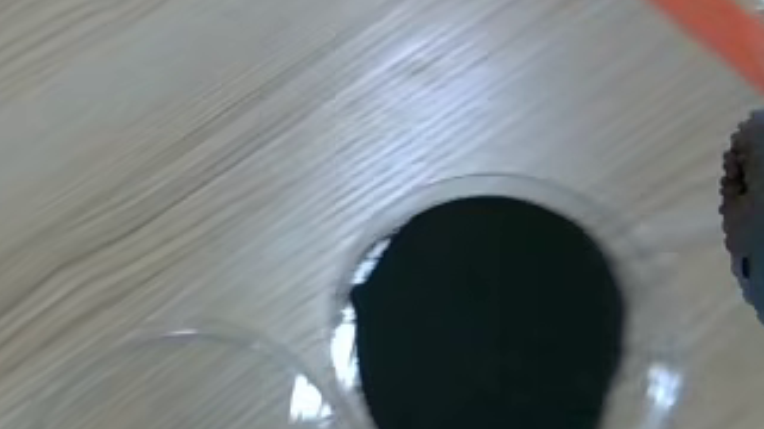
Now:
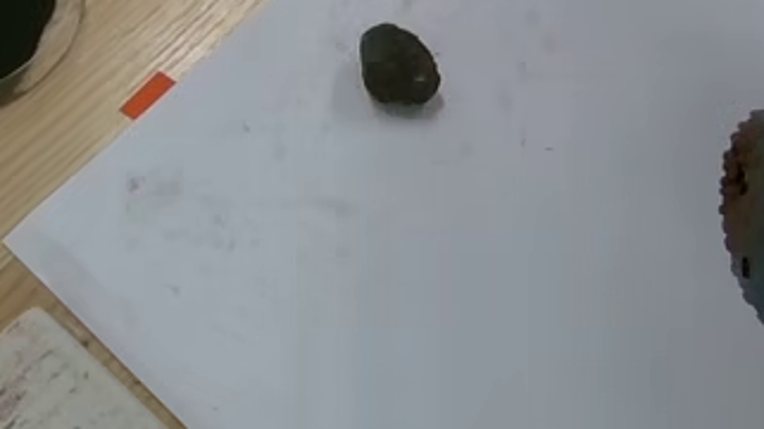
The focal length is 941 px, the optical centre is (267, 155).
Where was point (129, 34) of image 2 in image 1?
[741, 420]
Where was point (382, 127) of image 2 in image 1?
out of view
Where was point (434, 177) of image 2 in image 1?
out of view
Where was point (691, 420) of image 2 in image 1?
out of view
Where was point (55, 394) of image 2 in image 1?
out of view
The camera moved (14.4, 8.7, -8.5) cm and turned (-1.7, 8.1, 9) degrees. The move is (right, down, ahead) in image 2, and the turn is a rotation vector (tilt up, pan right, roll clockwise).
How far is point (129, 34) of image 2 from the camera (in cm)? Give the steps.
In image 1: (741, 420)
Lens distortion: small
Without the rotation = (741, 420) rotated by (1.7, -8.1, -9) degrees = (613, 313)
Disparity in x = 613 - 129 = 484 px
Pixels from centre = 613 - 267 = 346 px
Depth = (focal length × move right - pixels from centre × move ahead) / disparity = (941 × 14.4 - 346 × (-8.5)) / 484 = (13550.4 - (-2941)) / 484 = 16491.4 / 484 = 34.1 cm
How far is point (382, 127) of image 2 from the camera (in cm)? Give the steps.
In image 1: out of view, so can't triangulate
Estimated depth ≈ 31.1 cm
